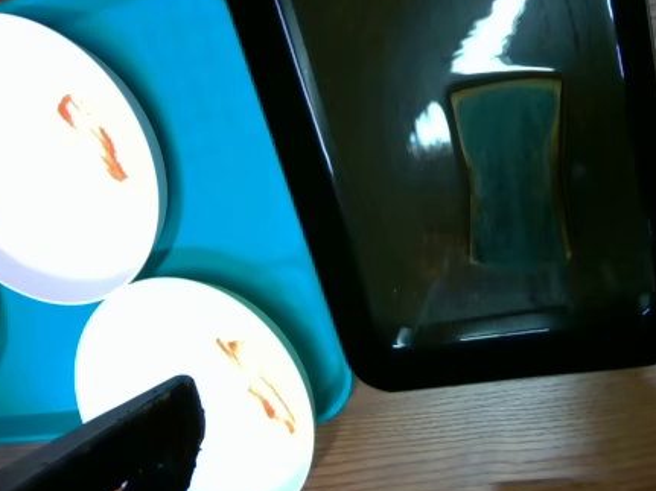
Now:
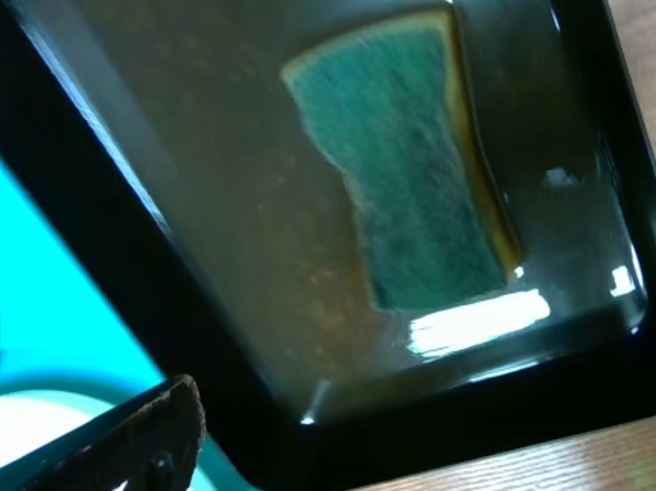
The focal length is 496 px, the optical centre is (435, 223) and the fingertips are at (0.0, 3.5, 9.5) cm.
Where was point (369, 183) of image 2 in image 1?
[488, 178]
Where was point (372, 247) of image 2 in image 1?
[480, 220]
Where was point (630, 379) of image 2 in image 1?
[634, 345]
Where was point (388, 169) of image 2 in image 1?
[505, 171]
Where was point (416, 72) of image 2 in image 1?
[538, 115]
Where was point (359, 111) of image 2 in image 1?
[497, 132]
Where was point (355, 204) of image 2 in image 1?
[474, 191]
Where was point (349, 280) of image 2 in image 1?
[451, 244]
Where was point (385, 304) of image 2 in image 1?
[481, 260]
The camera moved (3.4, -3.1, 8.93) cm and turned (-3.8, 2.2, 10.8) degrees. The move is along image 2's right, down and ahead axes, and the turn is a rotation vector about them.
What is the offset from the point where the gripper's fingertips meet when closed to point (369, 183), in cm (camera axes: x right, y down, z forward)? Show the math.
In image 1: (488, 178)
Lens distortion: small
With the camera's turn undone = (488, 178) rotated by (3.8, -2.2, -10.8) degrees = (457, 138)
Disparity in x = 457 − 369 = 88 px
Pixels from centre = 457 − 435 = 22 px
Depth = (focal length × move right − pixels from centre × move ahead) / disparity = (496 × 3.4 − 22 × 8.93) / 88 = (1686.4 − 196.46) / 88 = 1489.94 / 88 = 16.9 cm
Right of the camera = (x − centre x) × depth / focal length = (369 − 435) × 16.9 / 496 = -2.2 cm
Down from the camera = (y − centre y) × depth / focal length = (183 − 223) × 16.9 / 496 = -1.4 cm
Offset = (right, down, depth) − fingertips = (-2.2, -1.4, 16.9) − (0.0, 3.5, 9.5) = (-2.2, -4.9, 7.4) cm
Would the fingertips close on that exact spot? no
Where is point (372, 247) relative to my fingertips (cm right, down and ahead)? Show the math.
In image 1: (480, 220)
Lens distortion: small
With the camera's turn undone = (480, 220) rotated by (3.8, -2.2, -10.8) degrees = (457, 181)
Disparity in x = 457 − 372 = 85 px
Pixels from centre = 457 − 435 = 22 px
Depth = (focal length × move right − pixels from centre × move ahead) / disparity = (496 × 3.4 − 22 × 8.93) / 85 = (1686.4 − 196.46) / 85 = 1489.94 / 85 = 17.5 cm
Right of the camera = (x − centre x) × depth / focal length = (372 − 435) × 17.5 / 496 = -2.2 cm
Down from the camera = (y − centre y) × depth / focal length = (247 − 223) × 17.5 / 496 = 0.8 cm
Offset = (right, down, depth) − fingertips = (-2.2, 0.8, 17.5) − (0.0, 3.5, 9.5) = (-2.2, -2.7, 8.0) cm
Would the fingertips close on that exact spot? no
